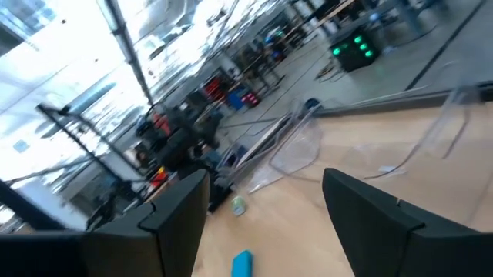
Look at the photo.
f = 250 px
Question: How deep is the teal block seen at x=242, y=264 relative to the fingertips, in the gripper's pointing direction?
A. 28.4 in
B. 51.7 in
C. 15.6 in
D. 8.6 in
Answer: D

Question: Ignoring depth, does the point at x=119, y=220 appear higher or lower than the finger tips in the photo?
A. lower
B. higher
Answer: A

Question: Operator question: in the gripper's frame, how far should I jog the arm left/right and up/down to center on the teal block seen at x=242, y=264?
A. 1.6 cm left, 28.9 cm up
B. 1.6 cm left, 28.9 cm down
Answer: B

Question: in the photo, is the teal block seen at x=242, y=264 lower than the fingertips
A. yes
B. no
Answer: A

